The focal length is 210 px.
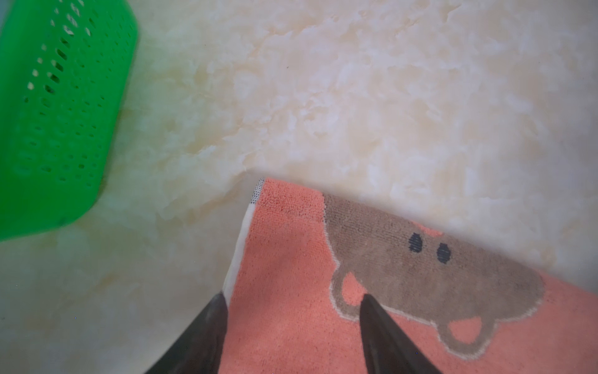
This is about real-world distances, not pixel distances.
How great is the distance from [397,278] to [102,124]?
24.5 centimetres

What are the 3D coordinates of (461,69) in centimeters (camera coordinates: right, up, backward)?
(16.1, 10.4, -19.8)

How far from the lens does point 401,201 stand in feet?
0.580

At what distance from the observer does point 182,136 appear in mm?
186

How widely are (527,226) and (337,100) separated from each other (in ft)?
0.615

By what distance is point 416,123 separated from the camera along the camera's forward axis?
189mm

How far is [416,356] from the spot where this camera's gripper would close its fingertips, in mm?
50

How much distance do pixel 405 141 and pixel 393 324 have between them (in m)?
0.155

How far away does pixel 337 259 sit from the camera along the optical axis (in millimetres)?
147

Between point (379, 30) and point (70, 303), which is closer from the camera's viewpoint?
point (70, 303)

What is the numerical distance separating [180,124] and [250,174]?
0.077 meters

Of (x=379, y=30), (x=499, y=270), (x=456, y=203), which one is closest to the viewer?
(x=499, y=270)

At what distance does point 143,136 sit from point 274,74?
129 millimetres

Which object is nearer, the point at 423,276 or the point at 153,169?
the point at 423,276

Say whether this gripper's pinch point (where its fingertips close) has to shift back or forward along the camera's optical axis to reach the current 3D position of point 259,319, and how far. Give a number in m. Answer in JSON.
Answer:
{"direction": "forward", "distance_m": 0.048}

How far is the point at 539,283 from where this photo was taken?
14.5 centimetres

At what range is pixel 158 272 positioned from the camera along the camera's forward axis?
16.7 centimetres

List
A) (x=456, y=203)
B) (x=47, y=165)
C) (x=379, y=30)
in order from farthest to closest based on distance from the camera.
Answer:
(x=379, y=30), (x=456, y=203), (x=47, y=165)

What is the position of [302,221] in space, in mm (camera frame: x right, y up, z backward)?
(8, -23, -146)

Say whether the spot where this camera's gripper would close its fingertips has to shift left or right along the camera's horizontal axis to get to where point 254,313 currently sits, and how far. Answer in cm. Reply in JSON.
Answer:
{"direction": "left", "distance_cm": 2.4}

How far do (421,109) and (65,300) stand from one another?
0.331 metres

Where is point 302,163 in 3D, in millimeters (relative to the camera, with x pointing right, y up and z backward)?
(10, 19, -182)

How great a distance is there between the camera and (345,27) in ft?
0.673

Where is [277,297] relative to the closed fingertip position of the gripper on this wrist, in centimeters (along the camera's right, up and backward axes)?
(-0.9, -2.1, -5.0)

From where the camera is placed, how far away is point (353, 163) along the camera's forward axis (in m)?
0.182

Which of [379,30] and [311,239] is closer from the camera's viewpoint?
[311,239]

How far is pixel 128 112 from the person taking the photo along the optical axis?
0.189 metres
